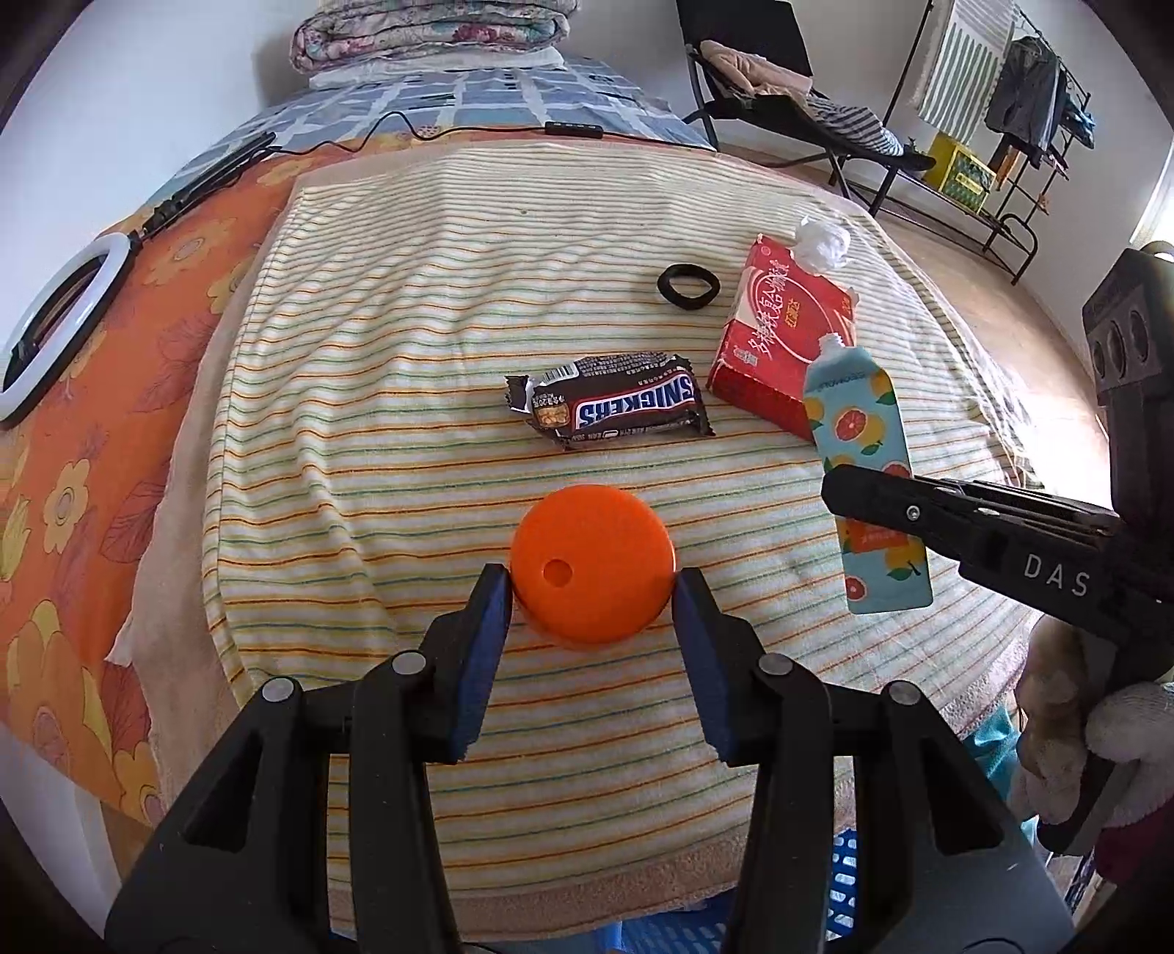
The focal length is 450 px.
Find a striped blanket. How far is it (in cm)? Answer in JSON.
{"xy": [412, 352], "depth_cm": 18.5}
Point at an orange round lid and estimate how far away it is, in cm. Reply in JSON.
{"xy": [593, 561], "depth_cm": 11.3}
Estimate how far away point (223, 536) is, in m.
0.126
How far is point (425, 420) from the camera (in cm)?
17.1
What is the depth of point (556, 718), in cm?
12.5
